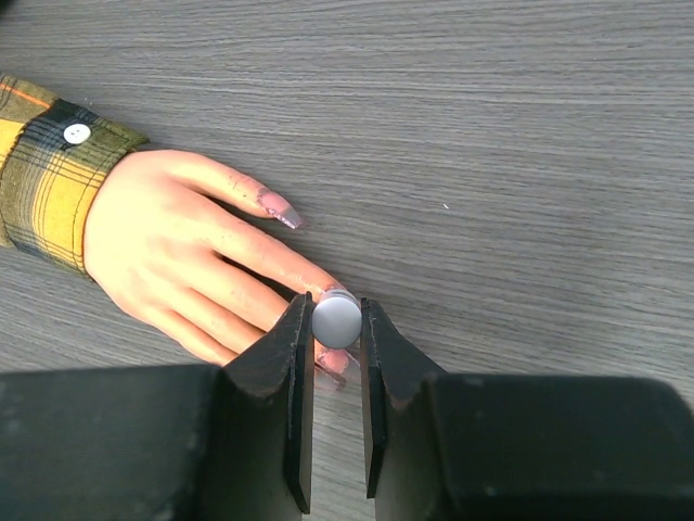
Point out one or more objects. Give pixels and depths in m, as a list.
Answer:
- round grey-white brush cap [337, 318]: 0.128 m

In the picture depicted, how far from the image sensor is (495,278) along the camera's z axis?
0.176 meters

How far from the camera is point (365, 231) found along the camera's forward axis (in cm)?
19.7

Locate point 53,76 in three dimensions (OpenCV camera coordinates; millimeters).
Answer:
(-201, -125, 287)

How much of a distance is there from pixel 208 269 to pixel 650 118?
0.638ft

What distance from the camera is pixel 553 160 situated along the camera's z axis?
0.178 metres

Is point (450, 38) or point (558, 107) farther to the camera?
point (450, 38)

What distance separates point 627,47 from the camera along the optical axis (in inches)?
7.05

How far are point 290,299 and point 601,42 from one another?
178 mm

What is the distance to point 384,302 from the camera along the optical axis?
18.7 centimetres

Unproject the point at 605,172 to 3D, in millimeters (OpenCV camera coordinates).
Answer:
(105, -36, 171)

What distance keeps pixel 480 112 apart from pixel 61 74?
10.93 inches

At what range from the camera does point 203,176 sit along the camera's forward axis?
0.661 ft

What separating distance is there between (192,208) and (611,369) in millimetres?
183

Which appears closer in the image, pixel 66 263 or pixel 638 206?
pixel 638 206

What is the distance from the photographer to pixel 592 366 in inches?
6.26

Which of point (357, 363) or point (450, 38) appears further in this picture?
point (450, 38)

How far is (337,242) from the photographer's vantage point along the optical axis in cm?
20.0
